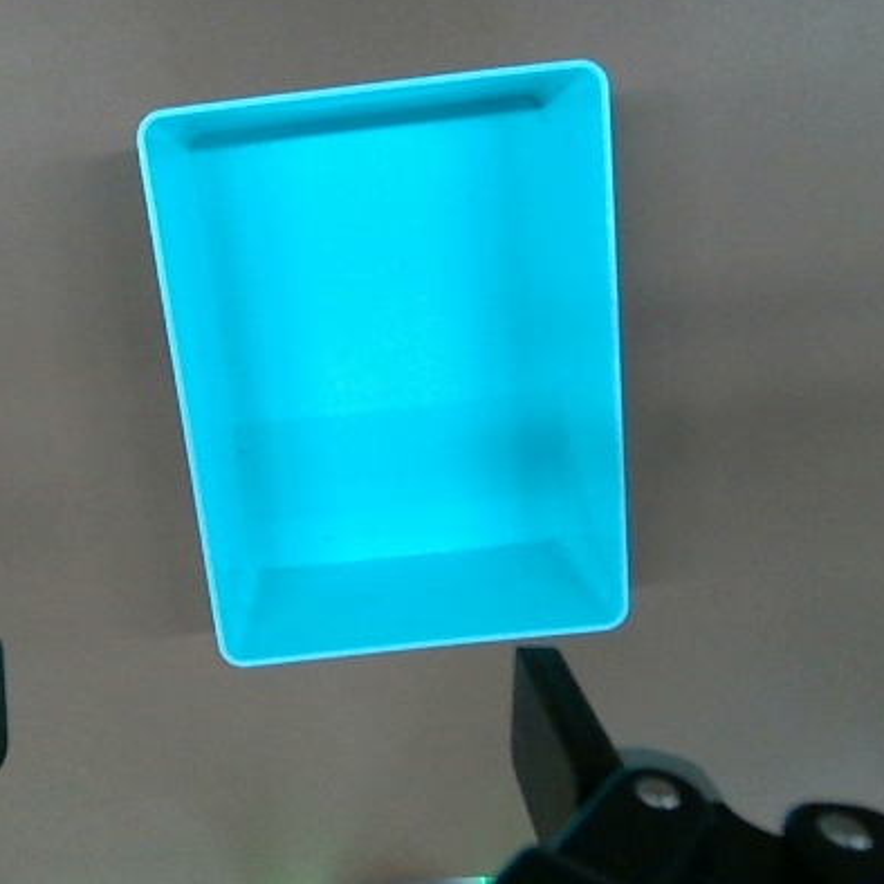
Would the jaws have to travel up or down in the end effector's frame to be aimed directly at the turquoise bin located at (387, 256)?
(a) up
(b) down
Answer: a
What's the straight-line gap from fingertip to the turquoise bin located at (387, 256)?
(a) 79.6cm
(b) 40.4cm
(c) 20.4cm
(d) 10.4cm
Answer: b
